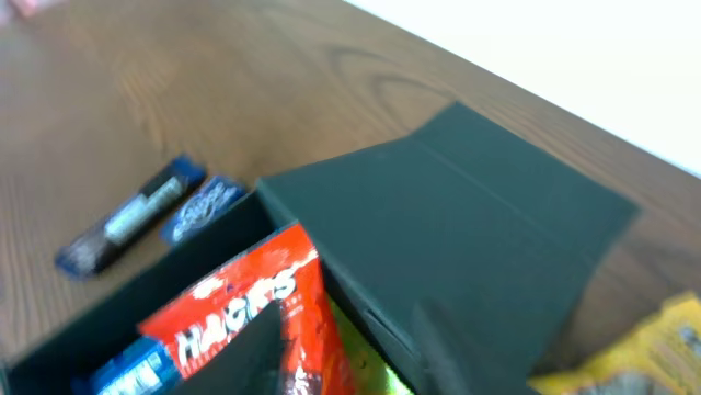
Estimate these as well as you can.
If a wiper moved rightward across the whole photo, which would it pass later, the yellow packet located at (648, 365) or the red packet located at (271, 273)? The yellow packet.
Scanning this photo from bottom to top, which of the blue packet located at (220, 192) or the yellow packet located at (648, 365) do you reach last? The blue packet.
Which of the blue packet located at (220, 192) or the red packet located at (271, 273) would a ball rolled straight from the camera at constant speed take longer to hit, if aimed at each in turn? The blue packet.
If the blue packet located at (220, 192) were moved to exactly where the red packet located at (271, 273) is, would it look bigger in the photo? Yes.
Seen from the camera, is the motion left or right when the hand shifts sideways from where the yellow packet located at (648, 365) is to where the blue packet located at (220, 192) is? Left.
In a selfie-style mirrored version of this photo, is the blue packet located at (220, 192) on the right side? Yes.
